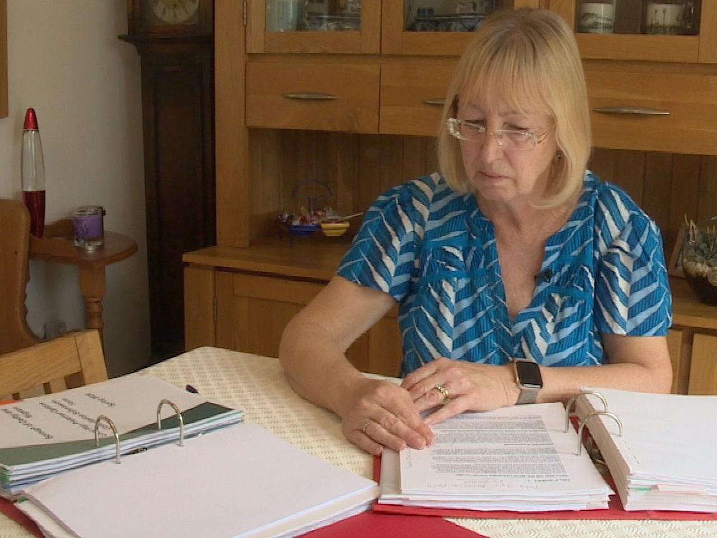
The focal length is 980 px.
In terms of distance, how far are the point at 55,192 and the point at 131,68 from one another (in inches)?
19.2

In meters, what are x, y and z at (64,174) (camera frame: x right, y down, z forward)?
(-0.86, -0.28, 2.89)

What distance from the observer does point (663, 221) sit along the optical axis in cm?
261

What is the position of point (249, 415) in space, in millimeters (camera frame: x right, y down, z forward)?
(-146, 195, 1310)

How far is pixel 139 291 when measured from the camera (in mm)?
3217

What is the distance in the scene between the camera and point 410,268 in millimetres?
1699

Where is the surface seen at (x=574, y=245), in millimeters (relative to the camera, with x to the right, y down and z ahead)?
(358, -39, 1612)

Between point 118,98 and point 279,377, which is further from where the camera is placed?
point 118,98

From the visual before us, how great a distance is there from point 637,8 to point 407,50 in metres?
0.57

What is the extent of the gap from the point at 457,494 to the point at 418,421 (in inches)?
6.6

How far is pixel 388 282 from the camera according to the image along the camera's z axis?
5.49 ft

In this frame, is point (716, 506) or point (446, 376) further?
point (446, 376)

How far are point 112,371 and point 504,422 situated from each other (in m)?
2.13

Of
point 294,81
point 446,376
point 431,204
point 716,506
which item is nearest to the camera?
point 716,506

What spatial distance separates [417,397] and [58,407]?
46 centimetres

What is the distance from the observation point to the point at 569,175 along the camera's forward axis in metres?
1.60

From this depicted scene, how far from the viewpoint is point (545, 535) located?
1.00m

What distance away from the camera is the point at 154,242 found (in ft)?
9.95

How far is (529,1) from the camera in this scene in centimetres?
233

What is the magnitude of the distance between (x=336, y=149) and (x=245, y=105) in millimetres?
393

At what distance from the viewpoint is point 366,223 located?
173 cm

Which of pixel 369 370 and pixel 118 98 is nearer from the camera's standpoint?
pixel 369 370

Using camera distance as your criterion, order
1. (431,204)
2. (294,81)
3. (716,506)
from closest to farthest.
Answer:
(716,506), (431,204), (294,81)
